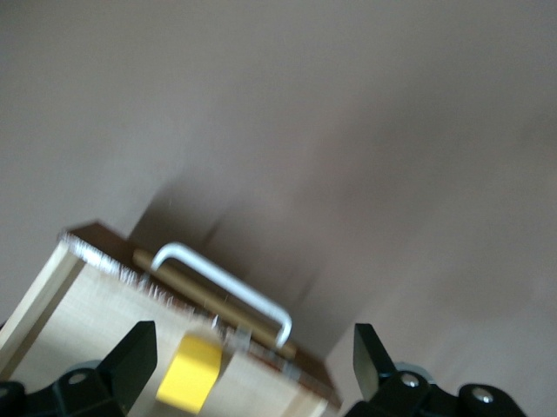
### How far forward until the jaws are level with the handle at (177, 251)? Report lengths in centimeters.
18.9 centimeters

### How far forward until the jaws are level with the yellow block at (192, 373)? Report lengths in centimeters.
18.0 centimeters

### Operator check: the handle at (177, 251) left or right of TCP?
Left

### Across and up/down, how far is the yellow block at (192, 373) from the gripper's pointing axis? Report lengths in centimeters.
Left by 8.2 centimeters and down by 13.8 centimeters

